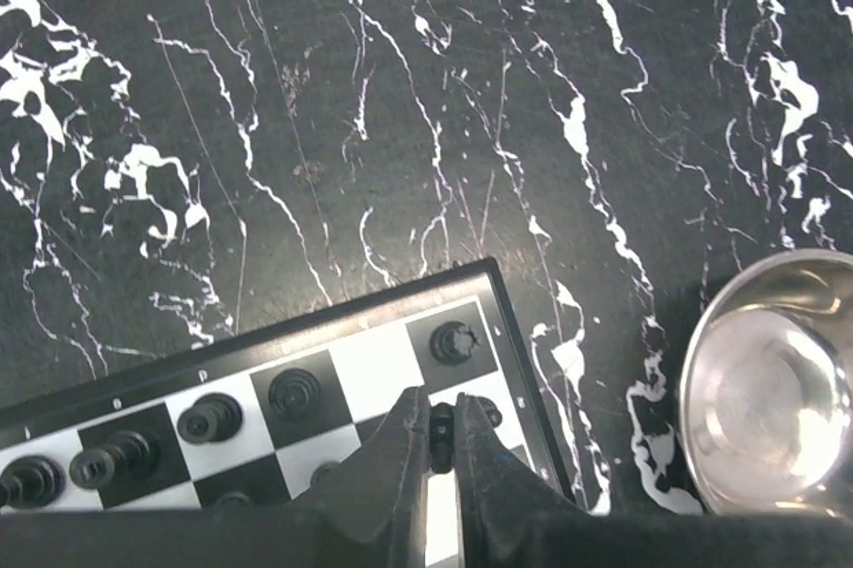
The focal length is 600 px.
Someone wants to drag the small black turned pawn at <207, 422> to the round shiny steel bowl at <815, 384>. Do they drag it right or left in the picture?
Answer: right
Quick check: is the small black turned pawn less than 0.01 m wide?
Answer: No
